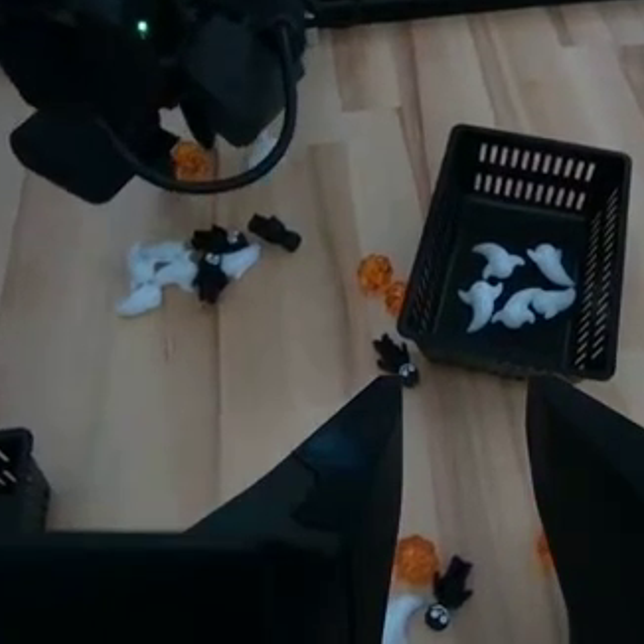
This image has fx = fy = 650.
My fingers vs the basket located at (532, 190): how far apart, left to right (inches)?
Maybe 3 in to the right.
How much more forward travel do the fingers need to be level with the basket located at (532, 190) (inches)?
About 13 in along the axis.
